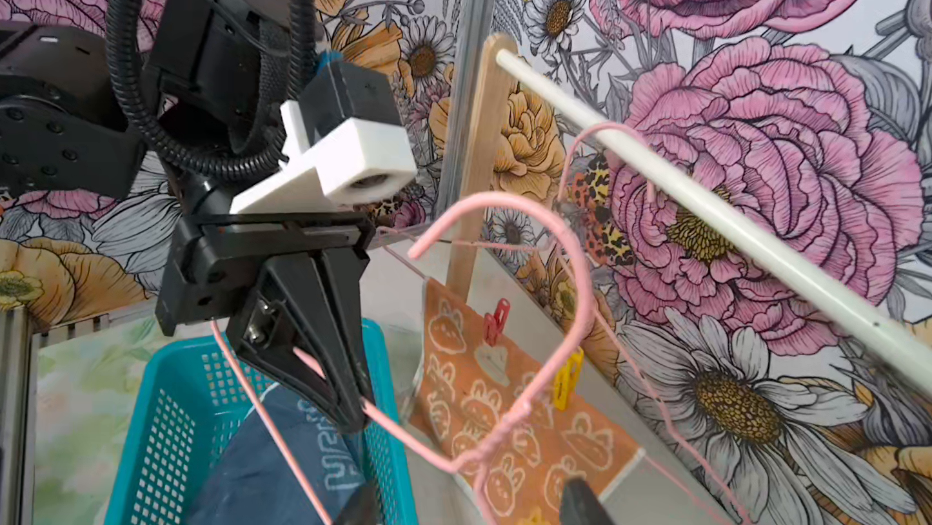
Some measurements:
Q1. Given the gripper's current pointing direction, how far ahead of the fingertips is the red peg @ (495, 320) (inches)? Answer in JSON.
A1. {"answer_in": 11.0}

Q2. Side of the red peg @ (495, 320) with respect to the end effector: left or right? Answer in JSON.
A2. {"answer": "right"}

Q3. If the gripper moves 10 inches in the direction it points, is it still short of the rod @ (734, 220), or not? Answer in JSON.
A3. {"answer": false}

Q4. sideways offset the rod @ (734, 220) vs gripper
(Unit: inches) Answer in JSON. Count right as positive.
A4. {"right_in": 5.0}

